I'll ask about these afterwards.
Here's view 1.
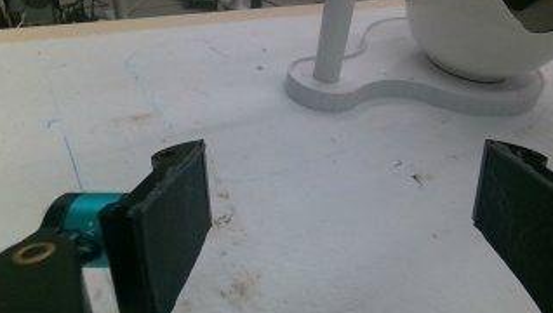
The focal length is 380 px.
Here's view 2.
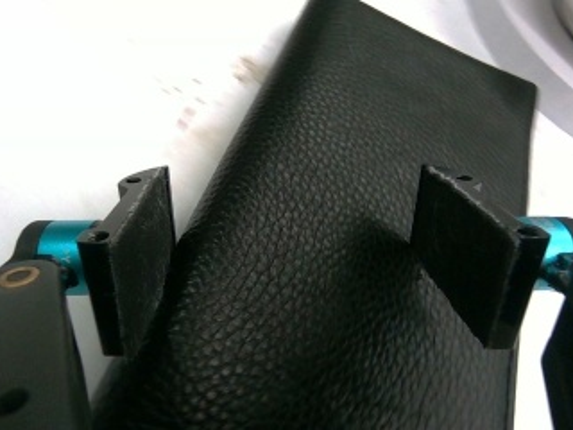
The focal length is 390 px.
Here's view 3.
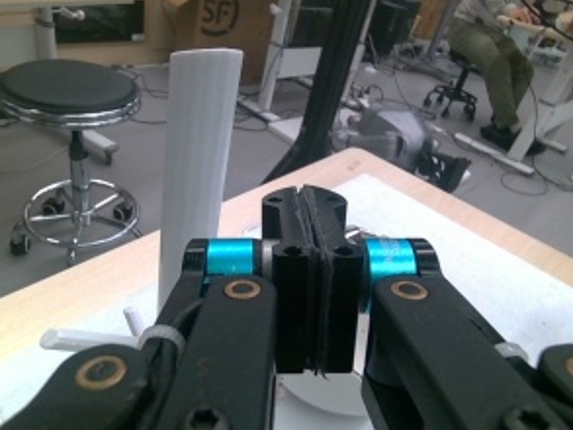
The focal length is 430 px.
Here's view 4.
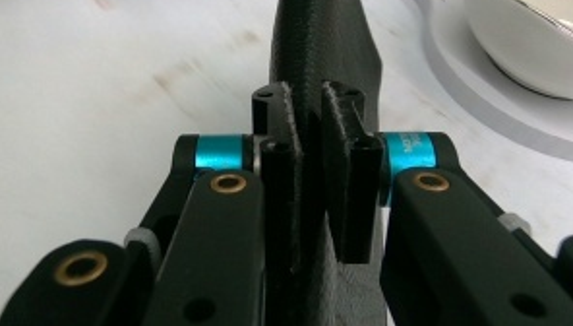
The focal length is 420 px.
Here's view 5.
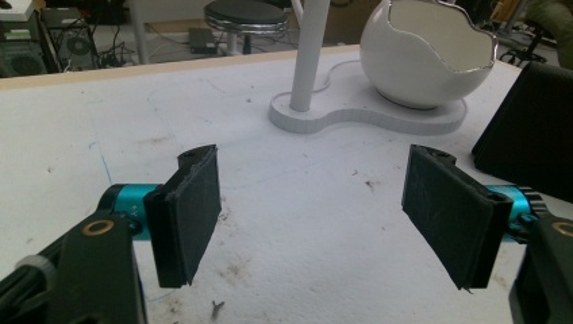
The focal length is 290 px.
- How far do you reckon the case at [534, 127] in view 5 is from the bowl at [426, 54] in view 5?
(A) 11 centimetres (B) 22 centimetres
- A
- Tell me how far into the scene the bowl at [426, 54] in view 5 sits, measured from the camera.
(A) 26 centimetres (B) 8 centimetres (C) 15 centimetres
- A
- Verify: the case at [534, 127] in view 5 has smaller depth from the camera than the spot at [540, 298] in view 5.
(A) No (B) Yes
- A
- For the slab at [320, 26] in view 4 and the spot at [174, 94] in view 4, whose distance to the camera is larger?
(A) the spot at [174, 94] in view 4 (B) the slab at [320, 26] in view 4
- A
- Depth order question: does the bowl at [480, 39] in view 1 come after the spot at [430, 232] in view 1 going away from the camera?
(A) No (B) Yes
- B
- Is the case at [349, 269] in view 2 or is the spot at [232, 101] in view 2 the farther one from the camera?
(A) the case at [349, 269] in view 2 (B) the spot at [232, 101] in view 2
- B
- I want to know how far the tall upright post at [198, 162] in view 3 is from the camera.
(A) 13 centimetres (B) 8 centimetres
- A
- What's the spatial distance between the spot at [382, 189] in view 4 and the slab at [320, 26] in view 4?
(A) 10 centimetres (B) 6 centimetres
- B
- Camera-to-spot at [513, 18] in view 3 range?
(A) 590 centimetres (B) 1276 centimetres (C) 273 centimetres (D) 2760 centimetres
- C
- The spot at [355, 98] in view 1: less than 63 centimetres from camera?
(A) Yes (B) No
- A
